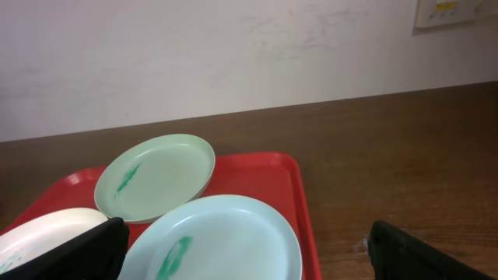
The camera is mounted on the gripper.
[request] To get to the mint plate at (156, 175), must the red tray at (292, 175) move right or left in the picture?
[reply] left
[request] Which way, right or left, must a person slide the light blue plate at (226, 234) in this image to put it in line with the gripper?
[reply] right
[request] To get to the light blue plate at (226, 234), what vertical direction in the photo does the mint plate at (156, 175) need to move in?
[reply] down
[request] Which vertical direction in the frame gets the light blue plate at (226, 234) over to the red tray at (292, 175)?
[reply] up
